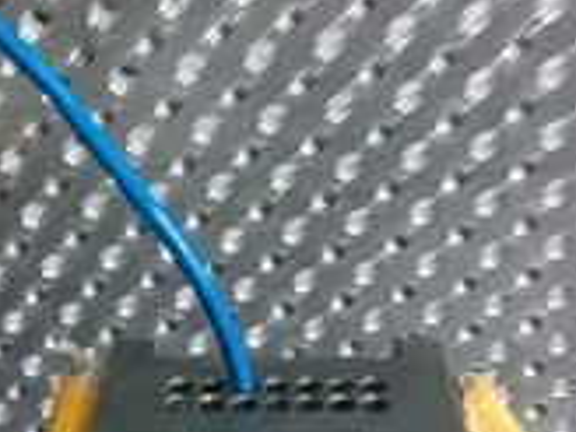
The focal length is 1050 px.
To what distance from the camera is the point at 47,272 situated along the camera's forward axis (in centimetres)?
34.4

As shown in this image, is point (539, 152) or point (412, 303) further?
point (412, 303)

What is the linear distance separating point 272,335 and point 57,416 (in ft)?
0.741

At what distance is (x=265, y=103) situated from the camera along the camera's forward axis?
30.8 cm

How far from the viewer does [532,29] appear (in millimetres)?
294

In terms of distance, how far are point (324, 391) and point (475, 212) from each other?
8.16 inches

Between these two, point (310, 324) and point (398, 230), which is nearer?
point (398, 230)

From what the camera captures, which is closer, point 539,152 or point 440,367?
point 440,367

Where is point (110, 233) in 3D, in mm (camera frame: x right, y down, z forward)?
(-56, 6, 334)

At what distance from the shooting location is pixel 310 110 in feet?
1.013

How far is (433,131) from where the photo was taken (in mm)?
312

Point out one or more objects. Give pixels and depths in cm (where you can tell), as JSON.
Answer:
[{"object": "blue cable", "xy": [36, 79]}, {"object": "grey perforated connector block", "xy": [282, 419], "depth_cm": 12.3}]

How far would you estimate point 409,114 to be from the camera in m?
0.309

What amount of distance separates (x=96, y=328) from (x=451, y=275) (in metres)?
0.120

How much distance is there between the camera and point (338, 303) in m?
0.350

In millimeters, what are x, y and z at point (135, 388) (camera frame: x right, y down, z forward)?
(-19, 21, 129)

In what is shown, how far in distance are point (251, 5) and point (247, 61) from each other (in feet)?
0.057

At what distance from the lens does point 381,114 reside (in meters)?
0.309
